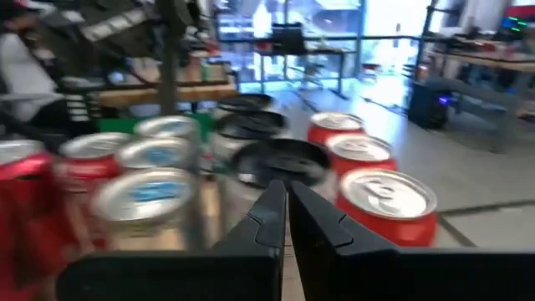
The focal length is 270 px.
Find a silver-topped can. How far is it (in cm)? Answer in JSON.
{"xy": [145, 208], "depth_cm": 14.3}
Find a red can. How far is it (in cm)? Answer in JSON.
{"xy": [331, 124], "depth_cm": 28.3}
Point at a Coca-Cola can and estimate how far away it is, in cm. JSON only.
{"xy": [30, 191], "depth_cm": 22.0}
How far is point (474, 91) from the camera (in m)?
2.722
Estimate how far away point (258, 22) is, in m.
3.727
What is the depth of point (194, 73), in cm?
188.9
